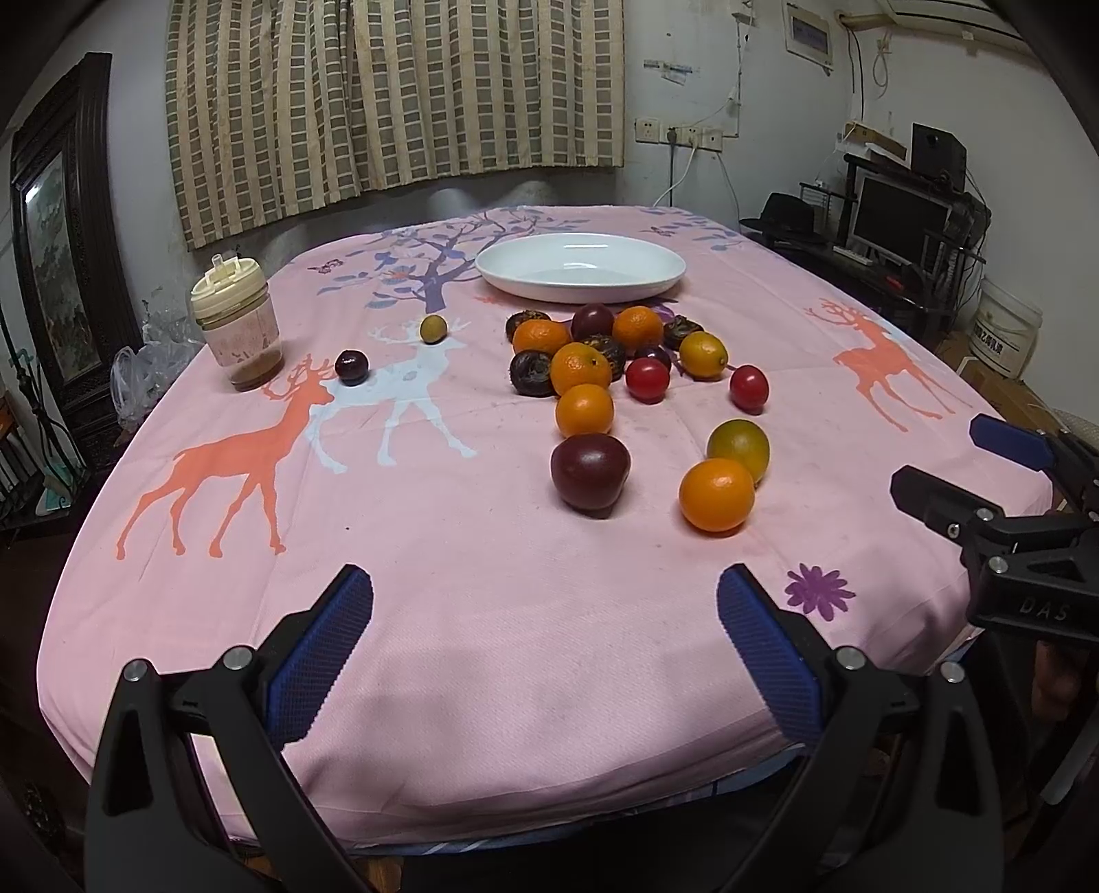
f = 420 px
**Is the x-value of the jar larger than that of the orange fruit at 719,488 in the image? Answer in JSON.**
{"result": "no"}

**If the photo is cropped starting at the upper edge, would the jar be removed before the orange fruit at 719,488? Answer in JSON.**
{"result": "yes"}

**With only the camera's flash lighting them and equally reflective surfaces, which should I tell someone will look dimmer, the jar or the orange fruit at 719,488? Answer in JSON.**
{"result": "the jar"}

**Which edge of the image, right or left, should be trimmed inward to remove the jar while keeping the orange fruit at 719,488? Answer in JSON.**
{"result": "left"}

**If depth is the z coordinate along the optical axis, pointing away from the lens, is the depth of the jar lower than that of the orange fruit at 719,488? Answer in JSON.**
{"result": "no"}

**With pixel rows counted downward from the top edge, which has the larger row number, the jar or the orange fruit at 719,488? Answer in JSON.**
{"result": "the orange fruit"}

